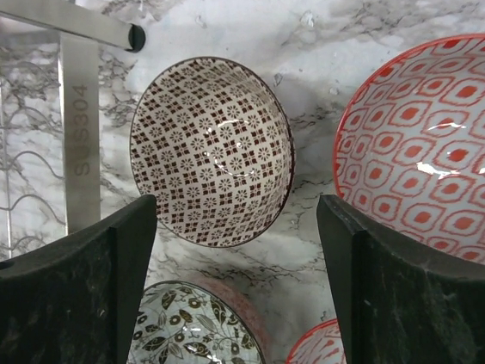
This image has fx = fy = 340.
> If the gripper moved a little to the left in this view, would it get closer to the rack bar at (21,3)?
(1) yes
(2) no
1
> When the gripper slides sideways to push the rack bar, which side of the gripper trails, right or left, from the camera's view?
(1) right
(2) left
1
